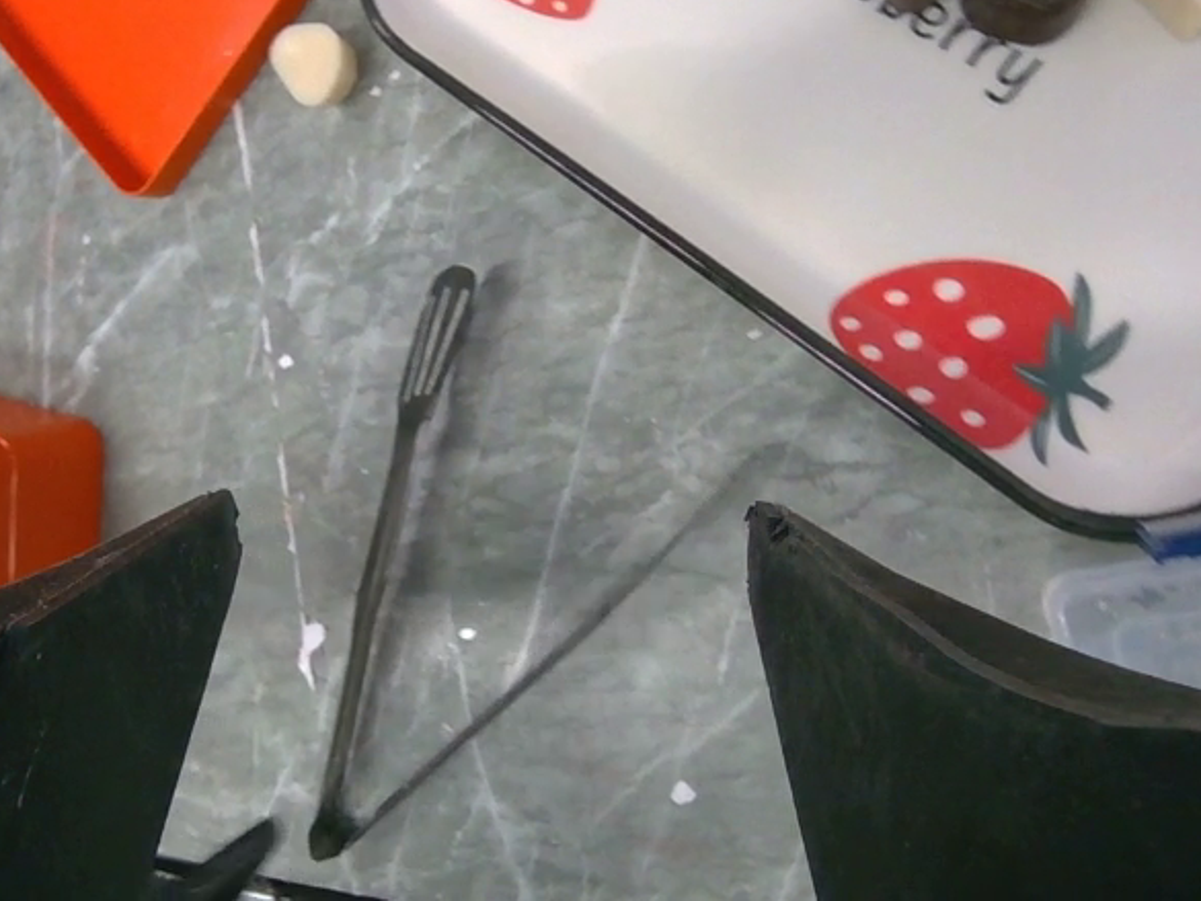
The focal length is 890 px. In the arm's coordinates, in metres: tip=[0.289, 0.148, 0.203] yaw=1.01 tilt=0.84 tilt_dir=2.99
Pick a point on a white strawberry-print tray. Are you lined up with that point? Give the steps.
White strawberry-print tray: pixel (1050, 228)
Going straight down, the gripper lands at: (720, 398)
Gap right in the image ≈ 0.101 m
Gap up in the image ≈ 0.059 m
Image right, in the arm's axes = (cos(yaw), sin(yaw)) = (cos(1.01), sin(1.01)) = (0.532, 0.847)
Image up, in the arm's axes = (-sin(yaw), cos(yaw)) = (-0.847, 0.532)
Move = gap right × image right + gap up × image up = 0.101 × (0.532, 0.847) + 0.059 × (-0.847, 0.532) = (0.004, 0.117) m
New position = tip + move = (0.289, 0.148) + (0.004, 0.117) = (0.293, 0.265) m
Length of the move = √(0.004² + 0.117²) = 0.117 m
Lined up (within 0.02 m)? 0.117 ≥ 0.02, so no
